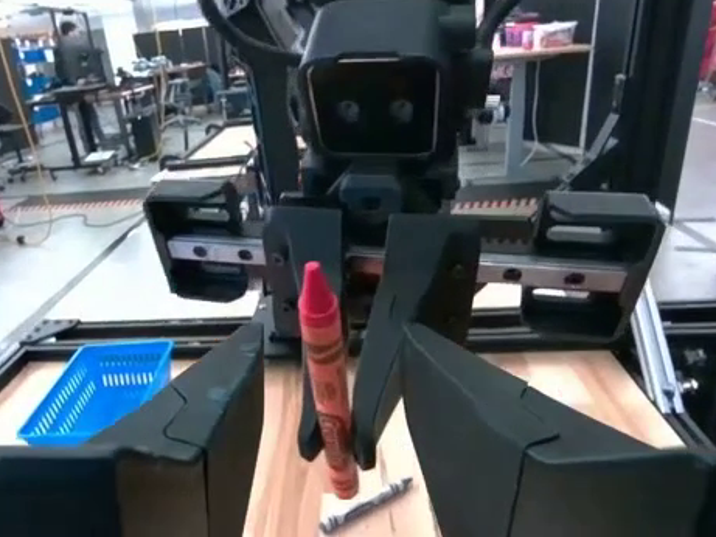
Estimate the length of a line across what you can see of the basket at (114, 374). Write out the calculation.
Physical size ≈ 17.4 cm
Edges: (19, 435), (167, 340)
Apparent size = √((167 − 19)² + (435 − 340)²) = 176 px
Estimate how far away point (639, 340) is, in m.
0.51
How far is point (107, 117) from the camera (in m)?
5.24
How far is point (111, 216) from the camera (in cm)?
419.7
